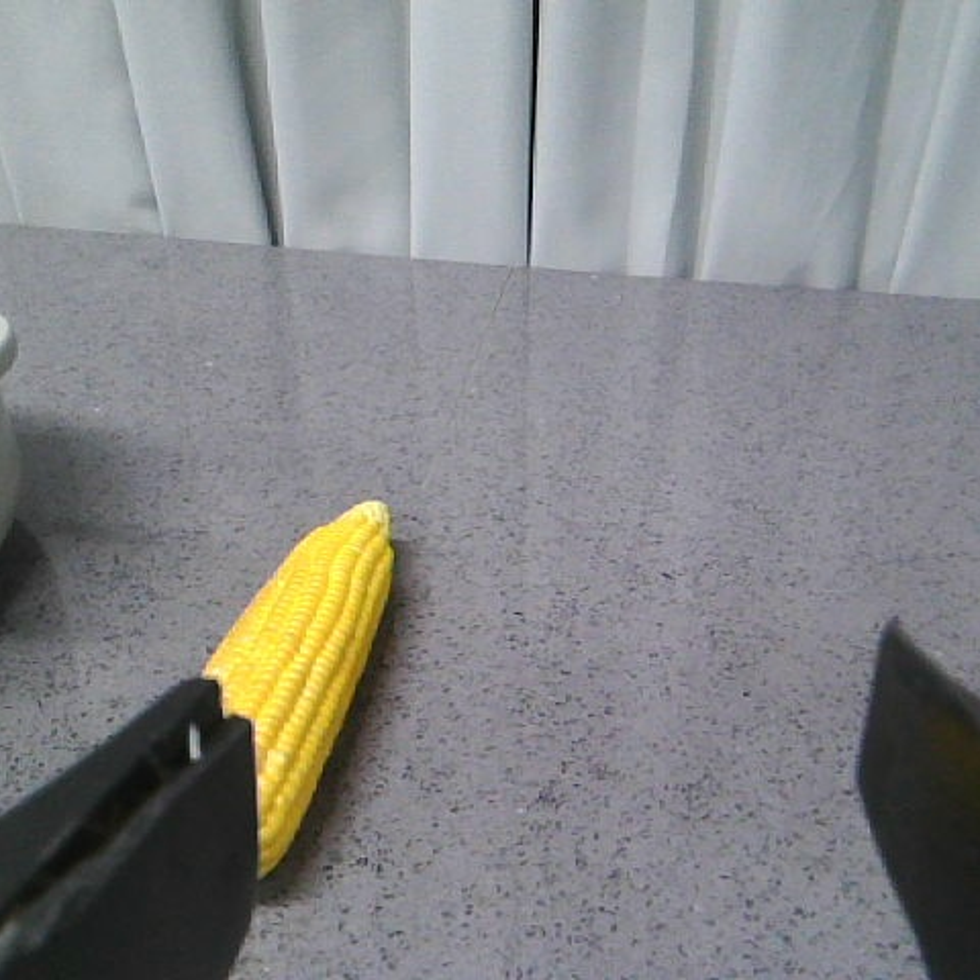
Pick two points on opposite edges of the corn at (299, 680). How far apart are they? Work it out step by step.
True size ≈ 4.8 cm
Edge pixels: (219, 648), (350, 701)
Size in the image = sqrt((350 - 219)^2 + (701 - 648)^2) = 141 px
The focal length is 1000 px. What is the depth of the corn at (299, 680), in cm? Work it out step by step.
Depth = focal length * true size / size in the image = 1000 * 4.8 / 141 = 34.0 cm
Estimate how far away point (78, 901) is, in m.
0.078
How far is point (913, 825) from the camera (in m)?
0.102
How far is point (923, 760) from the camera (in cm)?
9.9
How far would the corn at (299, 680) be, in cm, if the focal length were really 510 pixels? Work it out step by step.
Depth = focal length * true size / size in the image = 510 * 4.8 / 141 = 17.4 cm
